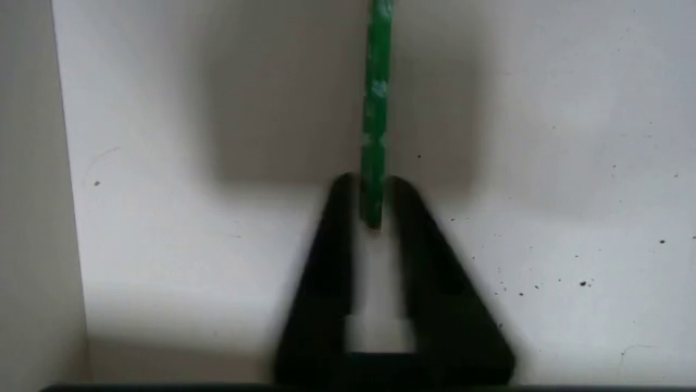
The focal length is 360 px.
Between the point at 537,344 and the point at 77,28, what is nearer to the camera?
the point at 77,28

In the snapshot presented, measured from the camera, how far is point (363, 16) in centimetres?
12.3

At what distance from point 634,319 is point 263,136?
19.3 cm

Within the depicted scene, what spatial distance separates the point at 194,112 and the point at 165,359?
12.8 centimetres

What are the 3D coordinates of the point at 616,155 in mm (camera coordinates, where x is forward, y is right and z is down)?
(141, 108, -16)

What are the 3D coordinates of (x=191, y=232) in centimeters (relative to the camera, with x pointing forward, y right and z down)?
(15.6, -6.8, 1.6)

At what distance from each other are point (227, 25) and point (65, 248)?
0.374 ft

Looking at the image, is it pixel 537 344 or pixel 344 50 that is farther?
pixel 537 344

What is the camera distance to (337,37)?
12.6 cm

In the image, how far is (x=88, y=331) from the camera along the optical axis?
0.564ft

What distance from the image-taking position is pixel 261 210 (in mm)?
151

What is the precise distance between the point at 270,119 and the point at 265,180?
0.025 meters

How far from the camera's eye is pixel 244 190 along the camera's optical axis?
14.8cm

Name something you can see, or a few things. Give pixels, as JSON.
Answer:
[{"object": "chopstick", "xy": [376, 99]}]

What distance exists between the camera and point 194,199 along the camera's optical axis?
149 mm

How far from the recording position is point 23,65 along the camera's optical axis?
0.117 metres

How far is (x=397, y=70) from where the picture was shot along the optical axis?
0.131 meters
